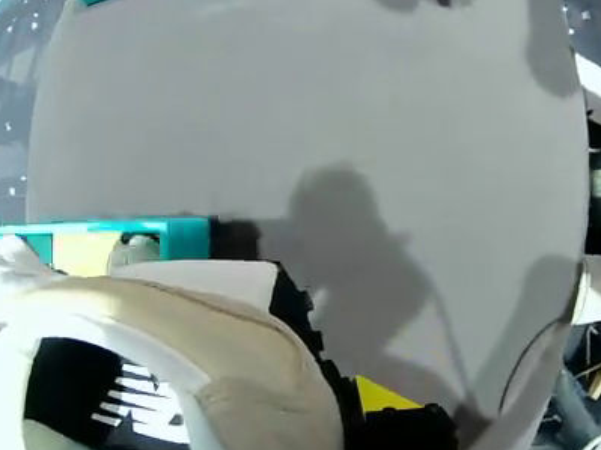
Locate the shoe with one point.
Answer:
[219,355]

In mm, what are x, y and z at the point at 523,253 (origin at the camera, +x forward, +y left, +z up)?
(401, -338, -36)

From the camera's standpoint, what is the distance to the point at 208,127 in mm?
393

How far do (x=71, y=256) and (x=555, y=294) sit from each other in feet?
2.57

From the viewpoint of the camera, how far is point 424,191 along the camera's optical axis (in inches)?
15.66

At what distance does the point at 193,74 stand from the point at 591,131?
1090 millimetres

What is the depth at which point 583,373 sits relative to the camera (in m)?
1.02

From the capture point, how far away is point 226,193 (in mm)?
397

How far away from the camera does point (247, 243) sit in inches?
15.82

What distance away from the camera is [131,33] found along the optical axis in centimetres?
38.2

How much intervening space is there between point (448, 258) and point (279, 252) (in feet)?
0.75

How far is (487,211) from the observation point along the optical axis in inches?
15.68

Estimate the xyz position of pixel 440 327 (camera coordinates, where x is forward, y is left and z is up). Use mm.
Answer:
(408, -199, -145)

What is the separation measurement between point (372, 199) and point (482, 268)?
193mm

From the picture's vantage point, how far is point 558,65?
15.03 inches

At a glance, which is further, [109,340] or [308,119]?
[308,119]
